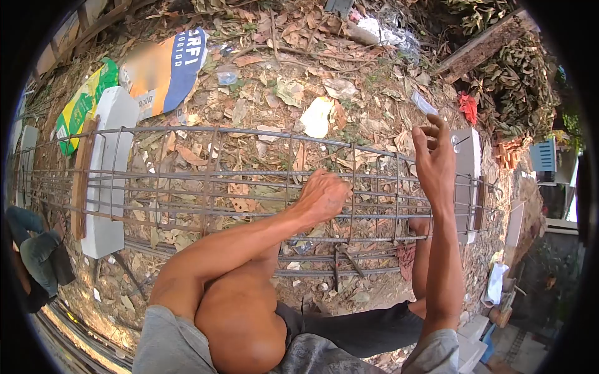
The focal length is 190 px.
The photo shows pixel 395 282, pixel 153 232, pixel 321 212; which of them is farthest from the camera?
pixel 395 282

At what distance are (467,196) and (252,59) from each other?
1094mm

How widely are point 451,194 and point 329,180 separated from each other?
0.239 metres

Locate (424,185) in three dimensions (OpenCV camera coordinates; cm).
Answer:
(20.3, -2.0, 25.9)

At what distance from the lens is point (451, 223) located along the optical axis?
0.232 meters

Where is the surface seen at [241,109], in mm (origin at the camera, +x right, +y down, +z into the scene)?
(-198, -311, 602)

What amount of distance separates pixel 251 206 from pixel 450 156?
564 millimetres

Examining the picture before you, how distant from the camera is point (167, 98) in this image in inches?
20.31

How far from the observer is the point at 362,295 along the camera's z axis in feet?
2.327

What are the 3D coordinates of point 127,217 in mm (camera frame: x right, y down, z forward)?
(-664, 78, 520)

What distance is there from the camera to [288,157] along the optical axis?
0.642 meters

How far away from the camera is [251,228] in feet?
1.047

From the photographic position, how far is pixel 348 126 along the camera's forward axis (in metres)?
0.700

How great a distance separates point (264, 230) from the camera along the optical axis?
328mm

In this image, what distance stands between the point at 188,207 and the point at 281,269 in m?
0.404

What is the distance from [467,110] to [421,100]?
0.415 metres

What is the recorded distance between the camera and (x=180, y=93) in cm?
51.5

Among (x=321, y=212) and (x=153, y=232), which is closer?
(x=321, y=212)

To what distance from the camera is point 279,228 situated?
1.115ft

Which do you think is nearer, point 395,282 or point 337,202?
point 337,202

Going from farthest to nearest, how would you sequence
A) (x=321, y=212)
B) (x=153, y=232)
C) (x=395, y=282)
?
(x=395, y=282) > (x=153, y=232) > (x=321, y=212)

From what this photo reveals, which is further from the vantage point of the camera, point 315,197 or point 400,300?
point 400,300

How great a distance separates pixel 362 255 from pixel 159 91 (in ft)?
3.390
